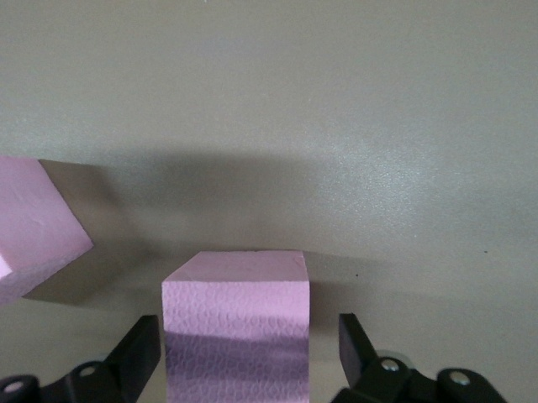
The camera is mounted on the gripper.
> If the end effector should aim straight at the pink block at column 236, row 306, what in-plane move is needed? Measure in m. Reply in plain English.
Approximately 0.003 m left and 0.020 m up.
